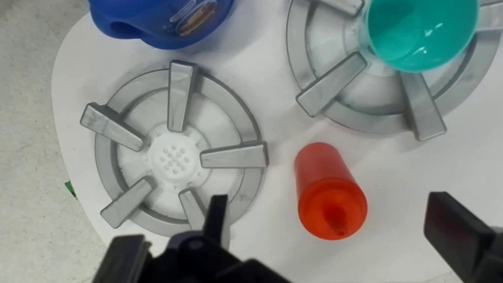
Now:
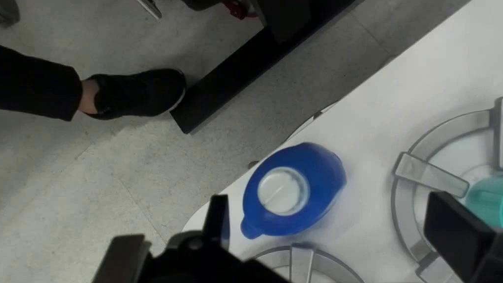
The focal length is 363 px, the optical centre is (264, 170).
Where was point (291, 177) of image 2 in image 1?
out of view
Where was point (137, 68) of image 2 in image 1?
out of view
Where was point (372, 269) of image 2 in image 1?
[260, 99]
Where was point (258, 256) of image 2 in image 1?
[140, 74]
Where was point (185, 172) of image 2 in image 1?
hidden
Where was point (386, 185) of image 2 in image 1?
[284, 3]
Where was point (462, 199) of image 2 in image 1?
[355, 20]
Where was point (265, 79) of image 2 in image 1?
out of view
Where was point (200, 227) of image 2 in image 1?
[78, 39]
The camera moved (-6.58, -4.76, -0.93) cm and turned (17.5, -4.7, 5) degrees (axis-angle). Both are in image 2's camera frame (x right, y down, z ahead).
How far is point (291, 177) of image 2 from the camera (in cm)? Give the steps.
In image 1: out of view, so can't triangulate
Depth ≈ 17.0 cm
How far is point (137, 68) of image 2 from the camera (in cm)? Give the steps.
In image 1: out of view, so can't triangulate
Depth ≈ 85.6 cm
